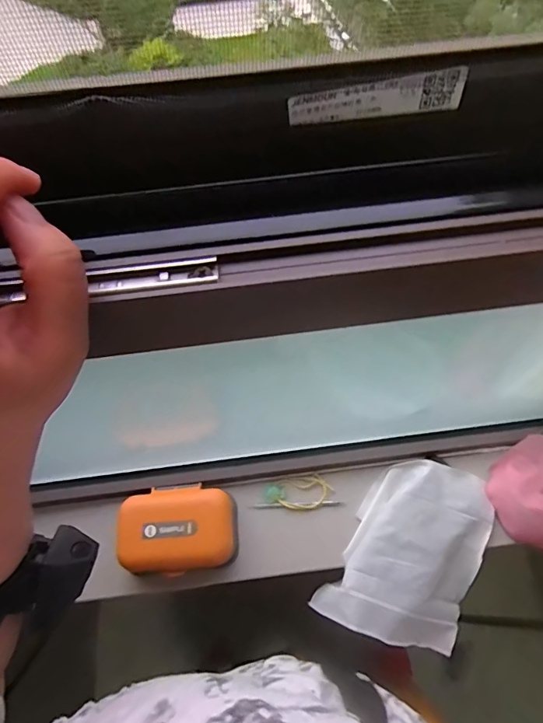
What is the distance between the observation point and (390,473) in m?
0.54

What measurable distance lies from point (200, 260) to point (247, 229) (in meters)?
0.03

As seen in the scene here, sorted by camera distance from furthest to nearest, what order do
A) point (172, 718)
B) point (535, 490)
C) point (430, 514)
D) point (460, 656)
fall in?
point (460, 656) → point (430, 514) → point (535, 490) → point (172, 718)

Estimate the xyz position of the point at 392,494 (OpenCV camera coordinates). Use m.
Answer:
(0.137, 0.151, 0.525)

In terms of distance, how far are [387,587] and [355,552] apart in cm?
4.6

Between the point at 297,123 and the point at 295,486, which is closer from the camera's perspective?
the point at 297,123

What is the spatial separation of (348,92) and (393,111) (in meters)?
0.02

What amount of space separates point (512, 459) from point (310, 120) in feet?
1.44

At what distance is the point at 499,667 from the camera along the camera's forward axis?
1.20 m

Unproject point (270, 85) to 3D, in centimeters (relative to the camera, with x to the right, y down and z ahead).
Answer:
(0.0, -11.2, 18.7)

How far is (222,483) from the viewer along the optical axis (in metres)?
0.53

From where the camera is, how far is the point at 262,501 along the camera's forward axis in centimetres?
53.3

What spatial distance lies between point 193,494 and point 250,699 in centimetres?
25.9

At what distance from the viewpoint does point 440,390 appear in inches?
22.37

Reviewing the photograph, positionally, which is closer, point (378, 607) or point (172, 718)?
point (172, 718)

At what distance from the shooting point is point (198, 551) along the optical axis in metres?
0.47

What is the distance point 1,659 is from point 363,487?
370 mm

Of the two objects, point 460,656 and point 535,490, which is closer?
point 535,490

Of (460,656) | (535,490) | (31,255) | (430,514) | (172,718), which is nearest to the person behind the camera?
(31,255)

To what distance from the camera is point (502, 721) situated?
115.6 centimetres

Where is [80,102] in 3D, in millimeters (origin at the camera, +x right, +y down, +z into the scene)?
(-74, -100, 179)

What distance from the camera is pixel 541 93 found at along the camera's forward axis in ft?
0.68

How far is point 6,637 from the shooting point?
0.993 feet
